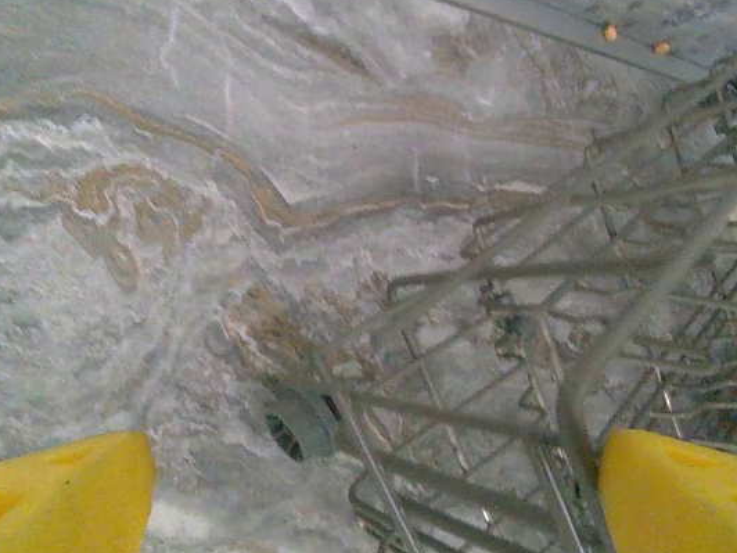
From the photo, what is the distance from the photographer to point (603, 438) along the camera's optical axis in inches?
14.38

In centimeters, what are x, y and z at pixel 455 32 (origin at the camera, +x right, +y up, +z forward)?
(5.2, 14.6, 32.0)

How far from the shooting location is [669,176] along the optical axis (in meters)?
0.45

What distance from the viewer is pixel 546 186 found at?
0.36 metres

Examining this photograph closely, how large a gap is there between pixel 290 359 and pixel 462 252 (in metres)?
0.12

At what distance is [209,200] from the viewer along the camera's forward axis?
230mm

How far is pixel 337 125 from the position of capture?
0.27 meters

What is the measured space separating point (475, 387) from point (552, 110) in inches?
7.74

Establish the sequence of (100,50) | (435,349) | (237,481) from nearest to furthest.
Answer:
(100,50) → (237,481) → (435,349)

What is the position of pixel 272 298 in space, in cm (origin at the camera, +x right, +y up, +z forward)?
(-4.3, -1.0, 24.3)

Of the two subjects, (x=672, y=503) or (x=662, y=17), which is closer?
(x=672, y=503)

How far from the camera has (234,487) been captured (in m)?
0.23

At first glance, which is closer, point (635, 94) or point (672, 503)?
point (672, 503)

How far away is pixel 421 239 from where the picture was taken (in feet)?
0.96

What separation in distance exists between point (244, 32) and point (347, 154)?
7.3cm

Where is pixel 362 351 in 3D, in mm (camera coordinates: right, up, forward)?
(-3, -36, 268)

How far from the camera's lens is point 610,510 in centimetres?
9.1

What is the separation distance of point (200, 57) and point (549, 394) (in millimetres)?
275

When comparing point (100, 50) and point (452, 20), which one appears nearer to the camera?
point (100, 50)

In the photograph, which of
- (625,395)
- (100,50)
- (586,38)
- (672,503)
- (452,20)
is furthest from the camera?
(586,38)

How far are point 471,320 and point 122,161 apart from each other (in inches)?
7.76

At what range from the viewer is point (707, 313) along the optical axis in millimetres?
468

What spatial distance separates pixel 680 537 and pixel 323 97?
0.24 metres
